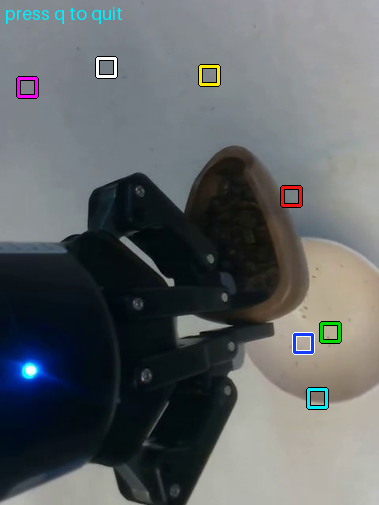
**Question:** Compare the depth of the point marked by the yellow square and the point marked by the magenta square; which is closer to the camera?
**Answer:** The point marked by the yellow square

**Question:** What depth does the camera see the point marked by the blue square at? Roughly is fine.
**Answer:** 39 centimetres

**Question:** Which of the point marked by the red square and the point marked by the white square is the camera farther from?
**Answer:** The point marked by the white square

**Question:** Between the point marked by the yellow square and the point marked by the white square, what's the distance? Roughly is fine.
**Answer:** 12 centimetres

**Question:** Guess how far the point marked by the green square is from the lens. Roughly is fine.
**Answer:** 38 centimetres

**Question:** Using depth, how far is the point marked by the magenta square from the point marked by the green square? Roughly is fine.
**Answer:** 42 centimetres

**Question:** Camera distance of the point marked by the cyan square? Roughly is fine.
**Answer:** 34 centimetres

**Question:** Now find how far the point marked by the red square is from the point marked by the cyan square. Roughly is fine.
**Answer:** 16 centimetres

